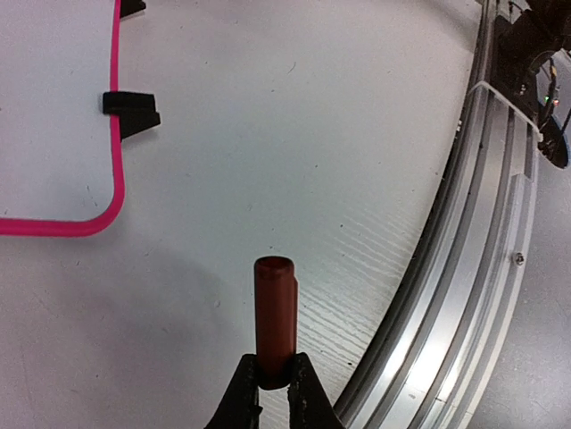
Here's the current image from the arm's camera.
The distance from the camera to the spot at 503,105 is 24.6 centimeters.
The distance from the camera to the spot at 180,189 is 18.7 centimeters.
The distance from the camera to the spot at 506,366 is 16.1 centimeters.
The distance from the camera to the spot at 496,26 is 29.5 centimeters.
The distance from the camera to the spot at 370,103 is 22.8 centimeters.
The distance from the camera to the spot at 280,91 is 22.0 centimeters.
